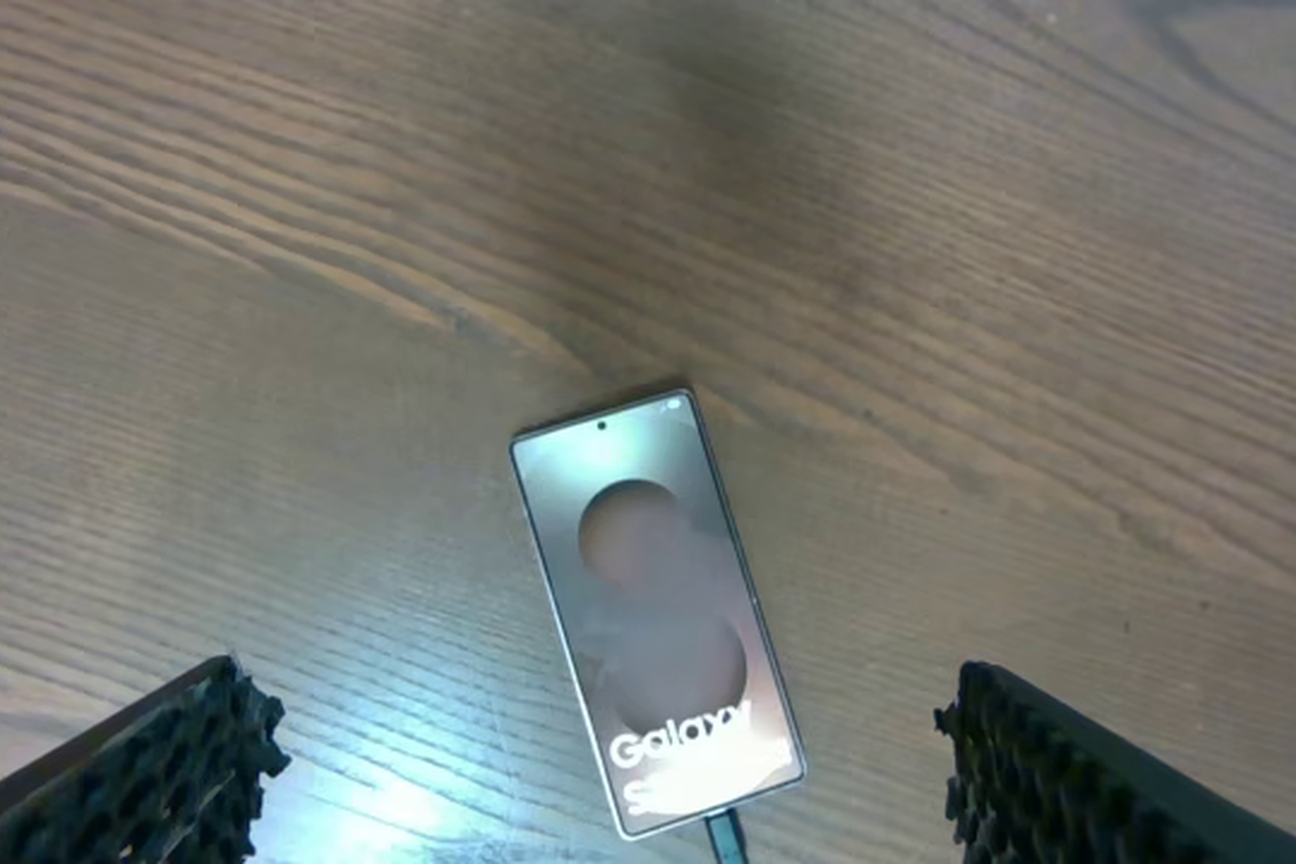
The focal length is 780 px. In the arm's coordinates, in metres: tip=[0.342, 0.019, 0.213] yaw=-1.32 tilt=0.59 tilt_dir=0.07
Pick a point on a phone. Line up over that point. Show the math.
Phone: pixel (656, 608)
Spot straight below the gripper: (559, 585)
Error right in the picture: about 0.038 m
Error up in the picture: about -0.009 m
Picture right, in the arm's axes = (cos(yaw), sin(yaw)) = (cos(-1.32), sin(-1.32)) = (0.248, -0.969)
Picture up, in the arm's axes = (-sin(yaw), cos(yaw)) = (0.969, 0.248)
Move = error right * picture right + error up * picture up = 0.038 * (0.248, -0.969) + (-0.009) * (0.969, 0.248) = (0.001, -0.039) m
Target = tip + move = (0.342, 0.019) + (0.001, -0.039) = (0.343, -0.020) m
Distance to move = sqrt(0.001^2 + (-0.039)^2) = 0.039 m
Lined up before the move (within 0.02 m)? 0.039 >= 0.02, so no
